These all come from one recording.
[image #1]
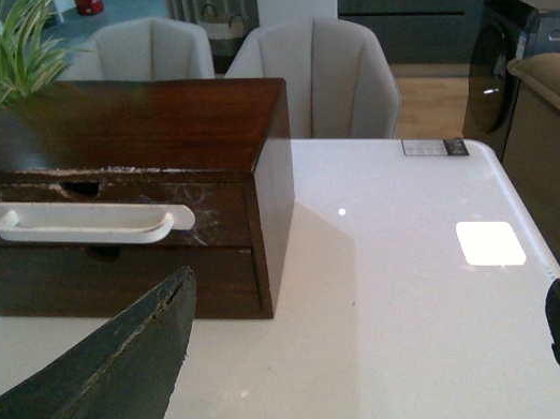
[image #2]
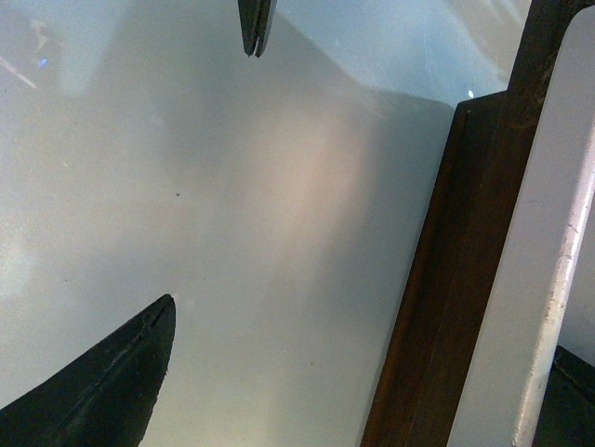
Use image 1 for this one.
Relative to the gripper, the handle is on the left.
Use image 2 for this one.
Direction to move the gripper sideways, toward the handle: right.
